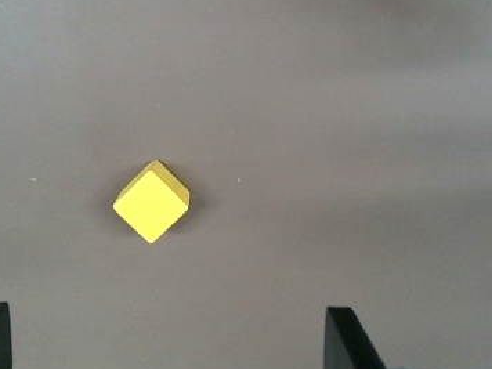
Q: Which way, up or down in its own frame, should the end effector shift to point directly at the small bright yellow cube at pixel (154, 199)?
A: Shift down.
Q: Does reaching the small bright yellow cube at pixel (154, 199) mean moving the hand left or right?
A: Pretty sure it's left.
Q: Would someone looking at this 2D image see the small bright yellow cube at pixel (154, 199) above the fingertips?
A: Yes.
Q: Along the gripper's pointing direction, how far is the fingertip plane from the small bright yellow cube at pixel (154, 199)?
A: Approx. 29.7 cm.
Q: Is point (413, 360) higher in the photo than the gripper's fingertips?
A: No.
